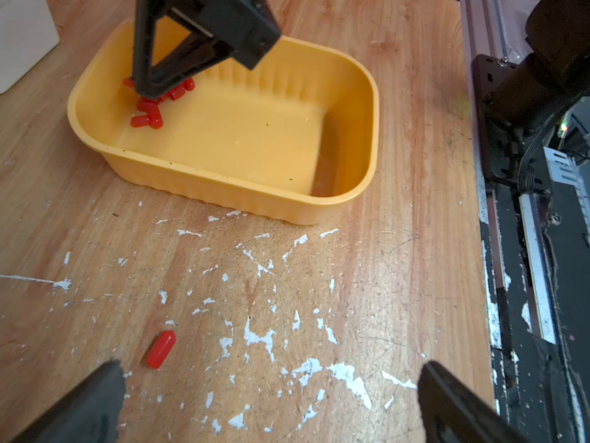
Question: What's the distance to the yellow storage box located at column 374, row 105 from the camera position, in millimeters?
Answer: approximately 267 millimeters

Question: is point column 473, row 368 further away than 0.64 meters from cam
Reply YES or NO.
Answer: NO

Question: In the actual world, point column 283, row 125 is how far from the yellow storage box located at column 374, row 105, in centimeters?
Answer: approximately 9.8 centimeters

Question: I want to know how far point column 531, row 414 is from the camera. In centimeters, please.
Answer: approximately 25.5 centimeters

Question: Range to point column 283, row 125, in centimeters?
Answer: approximately 31.9 centimeters

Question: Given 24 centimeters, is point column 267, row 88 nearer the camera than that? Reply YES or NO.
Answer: NO

